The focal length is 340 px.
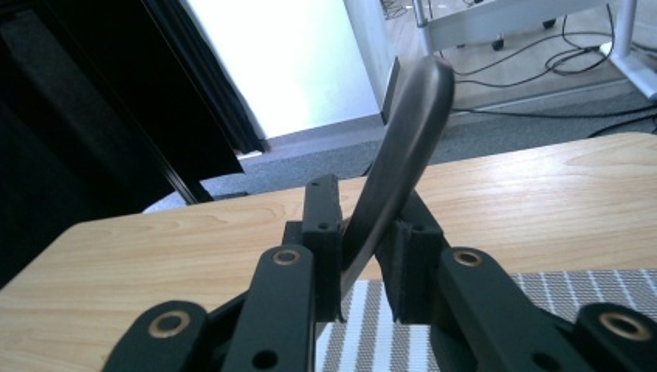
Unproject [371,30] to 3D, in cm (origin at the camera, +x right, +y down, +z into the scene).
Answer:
(22.4, -80.3, 173.6)

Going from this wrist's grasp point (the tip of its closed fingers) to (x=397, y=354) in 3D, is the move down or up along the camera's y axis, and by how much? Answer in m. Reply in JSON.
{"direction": "down", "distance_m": 0.098}

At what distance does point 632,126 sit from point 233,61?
169.7 cm

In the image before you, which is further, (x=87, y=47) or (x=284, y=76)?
(x=284, y=76)

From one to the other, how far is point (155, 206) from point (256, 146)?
70.7 cm

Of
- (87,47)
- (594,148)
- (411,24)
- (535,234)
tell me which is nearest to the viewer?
(535,234)

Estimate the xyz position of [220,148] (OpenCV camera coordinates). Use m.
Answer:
(-0.429, -0.150, 1.351)

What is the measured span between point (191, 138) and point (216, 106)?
59.8 cm

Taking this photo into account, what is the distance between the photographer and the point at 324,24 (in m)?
1.495

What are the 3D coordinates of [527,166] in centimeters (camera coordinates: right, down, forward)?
(17.3, -1.6, 29.0)

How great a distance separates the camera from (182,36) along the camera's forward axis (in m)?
1.681

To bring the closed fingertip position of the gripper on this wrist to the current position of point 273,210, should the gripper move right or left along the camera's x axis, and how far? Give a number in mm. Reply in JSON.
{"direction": "left", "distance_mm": 71}

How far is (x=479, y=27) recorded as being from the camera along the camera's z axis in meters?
1.435

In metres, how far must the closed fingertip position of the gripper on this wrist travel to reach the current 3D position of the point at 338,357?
0.152

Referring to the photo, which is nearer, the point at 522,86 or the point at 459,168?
the point at 459,168

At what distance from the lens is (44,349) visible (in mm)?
347

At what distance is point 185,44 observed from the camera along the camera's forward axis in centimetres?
170.3

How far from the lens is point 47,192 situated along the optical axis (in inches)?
46.36

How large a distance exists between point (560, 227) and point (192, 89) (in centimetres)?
122.1

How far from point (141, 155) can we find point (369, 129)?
1.094 metres

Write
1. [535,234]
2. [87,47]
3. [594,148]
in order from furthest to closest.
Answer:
[87,47]
[594,148]
[535,234]

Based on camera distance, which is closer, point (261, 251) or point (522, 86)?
point (261, 251)

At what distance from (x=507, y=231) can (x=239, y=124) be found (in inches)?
74.55

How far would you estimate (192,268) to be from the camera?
35.6 centimetres

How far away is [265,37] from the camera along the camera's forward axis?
1.623 m

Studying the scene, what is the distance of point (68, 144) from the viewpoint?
49.49 inches

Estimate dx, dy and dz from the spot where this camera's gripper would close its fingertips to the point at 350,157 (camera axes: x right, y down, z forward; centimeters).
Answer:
(10.2, -14.1, 150.2)
